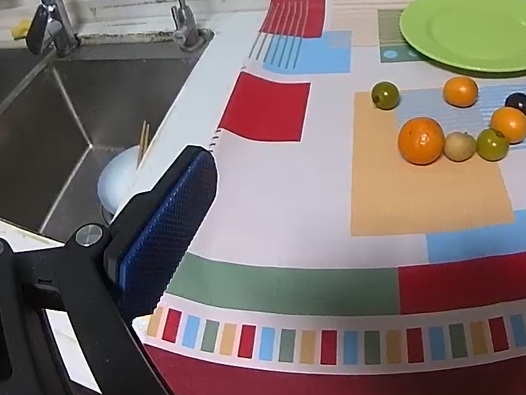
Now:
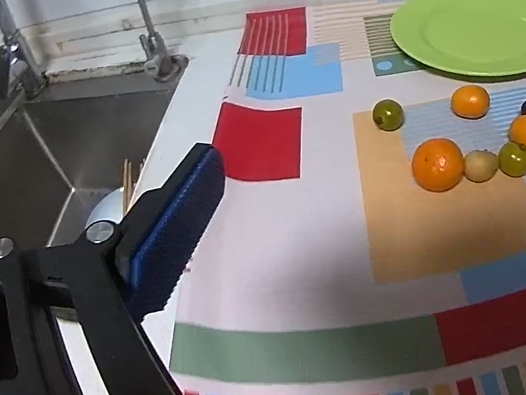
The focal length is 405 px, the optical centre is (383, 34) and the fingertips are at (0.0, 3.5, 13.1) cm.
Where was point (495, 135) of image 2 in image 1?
[479, 123]
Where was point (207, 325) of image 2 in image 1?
[196, 254]
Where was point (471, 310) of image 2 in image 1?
[431, 269]
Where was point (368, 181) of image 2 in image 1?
[359, 150]
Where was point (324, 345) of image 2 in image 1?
[296, 283]
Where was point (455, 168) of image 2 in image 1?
[435, 144]
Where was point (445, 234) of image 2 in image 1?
[418, 200]
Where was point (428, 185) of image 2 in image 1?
[410, 157]
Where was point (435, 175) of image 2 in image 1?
[416, 148]
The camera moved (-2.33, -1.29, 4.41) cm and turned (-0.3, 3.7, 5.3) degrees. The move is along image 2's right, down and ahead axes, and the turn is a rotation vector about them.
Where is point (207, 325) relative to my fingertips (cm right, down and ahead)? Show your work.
Same point in image 1: (196, 254)
Lens distortion: too large to triangulate
Depth by eye ≈ 19.5 cm
Right of the camera ≈ -11.5 cm
Down from the camera ≈ 18.9 cm
Offset = (right, down, depth) − fingertips = (-11.5, 18.9, 19.5) − (0.0, 3.5, 13.1) = (-11.5, 15.4, 6.4) cm
Would closing now pinch that exact spot? no
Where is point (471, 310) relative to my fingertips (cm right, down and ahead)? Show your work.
Same point in image 1: (431, 269)
Lens distortion: too large to triangulate
Depth by eye ≈ 20.5 cm
Right of the camera ≈ 5.5 cm
Down from the camera ≈ 17.1 cm
Offset = (right, down, depth) − fingertips = (5.5, 17.1, 20.5) − (0.0, 3.5, 13.1) = (5.5, 13.6, 7.4) cm
Would closing now pinch that exact spot? no
